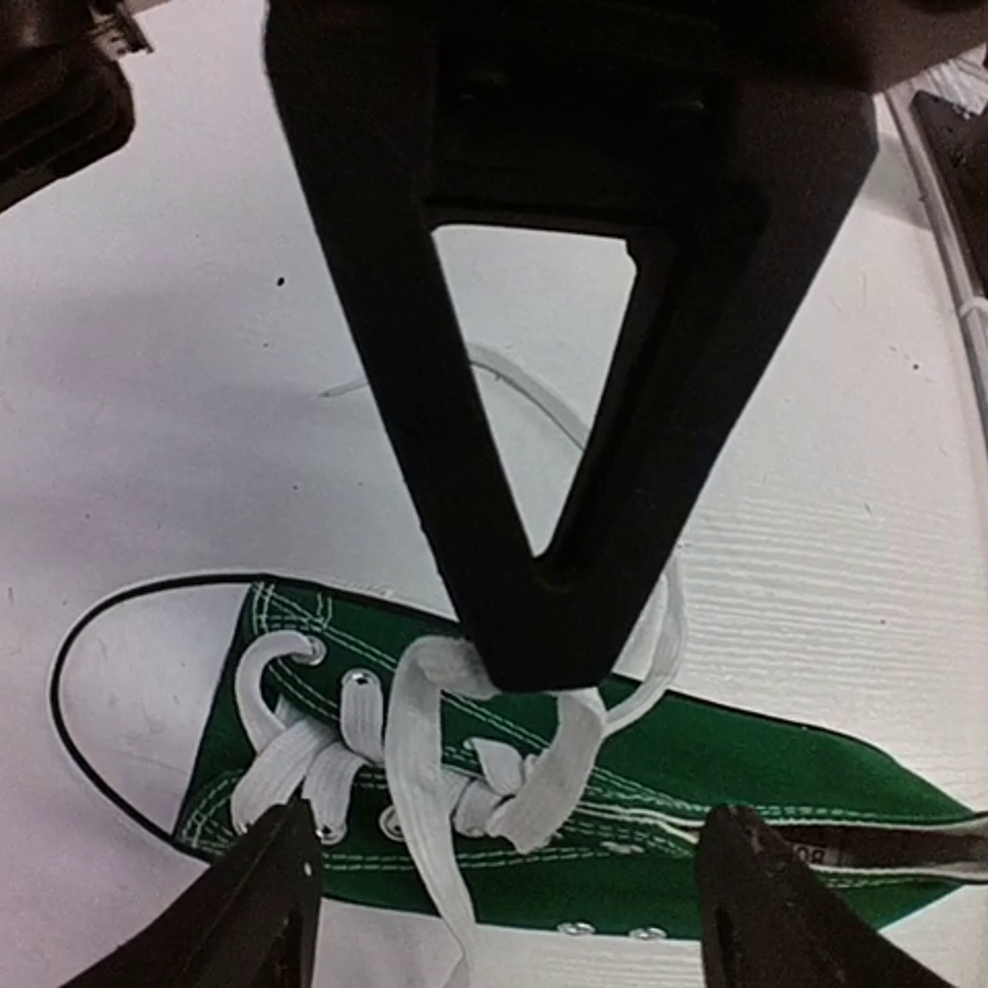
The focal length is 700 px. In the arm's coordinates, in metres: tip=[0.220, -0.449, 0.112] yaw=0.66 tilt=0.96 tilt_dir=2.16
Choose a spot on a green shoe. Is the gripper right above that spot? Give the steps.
Green shoe: pixel (180, 663)
Going straight down, the gripper lands at: (500, 837)
Gap right in the image ~ -0.080 m
Gap up in the image ~ 0.038 m
Image right, in the arm's axes = (cos(yaw), sin(yaw)) = (cos(0.66), sin(0.66)) = (0.790, 0.613)
Image up, in the arm's axes = (-sin(yaw), cos(yaw)) = (-0.613, 0.790)
Move = gap right * image right + gap up * image up = -0.080 * (0.790, 0.613) + 0.038 * (-0.613, 0.790) = (-0.086, -0.019) m
Target = tip + move = (0.220, -0.449) + (-0.086, -0.019) = (0.134, -0.468) m
Length of the move = sqrt((-0.086)**2 + (-0.019)**2) = 0.088 m
Lined up (within 0.02 m)? 0.088 >= 0.02, so no
